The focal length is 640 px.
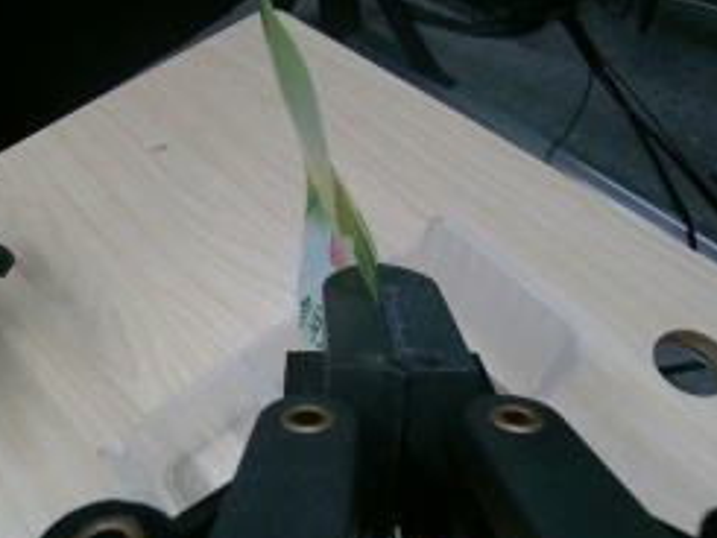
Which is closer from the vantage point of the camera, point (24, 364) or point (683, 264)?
point (24, 364)

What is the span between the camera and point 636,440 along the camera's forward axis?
39.5cm

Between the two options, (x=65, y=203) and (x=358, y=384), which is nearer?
(x=358, y=384)

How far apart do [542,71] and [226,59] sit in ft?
3.60

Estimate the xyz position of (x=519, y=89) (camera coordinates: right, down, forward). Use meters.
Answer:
(0.369, -0.417, 1.505)

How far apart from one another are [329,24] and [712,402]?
1.39m

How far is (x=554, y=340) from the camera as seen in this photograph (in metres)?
0.36

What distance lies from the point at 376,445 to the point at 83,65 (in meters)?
0.88

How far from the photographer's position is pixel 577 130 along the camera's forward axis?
1.42 m

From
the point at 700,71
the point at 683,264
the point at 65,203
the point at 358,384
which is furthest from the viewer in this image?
the point at 700,71

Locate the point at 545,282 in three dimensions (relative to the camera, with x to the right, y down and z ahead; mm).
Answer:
(133, 10, 465)

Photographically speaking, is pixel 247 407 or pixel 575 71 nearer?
pixel 247 407

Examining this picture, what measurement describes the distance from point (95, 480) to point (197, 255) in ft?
0.59

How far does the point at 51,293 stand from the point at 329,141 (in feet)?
0.86

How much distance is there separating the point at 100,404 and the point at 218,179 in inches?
8.37

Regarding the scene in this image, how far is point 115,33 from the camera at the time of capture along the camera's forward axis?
2.754ft

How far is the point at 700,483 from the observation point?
1.242 ft

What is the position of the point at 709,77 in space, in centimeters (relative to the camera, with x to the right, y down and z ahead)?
(79.1, -43.4, 149.1)

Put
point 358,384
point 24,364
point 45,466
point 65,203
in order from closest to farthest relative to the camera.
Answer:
point 358,384, point 45,466, point 24,364, point 65,203

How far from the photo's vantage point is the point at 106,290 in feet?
1.55

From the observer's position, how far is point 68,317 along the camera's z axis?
0.46 meters

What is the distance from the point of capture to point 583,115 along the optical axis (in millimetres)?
1442

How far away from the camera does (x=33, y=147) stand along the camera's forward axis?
572 mm
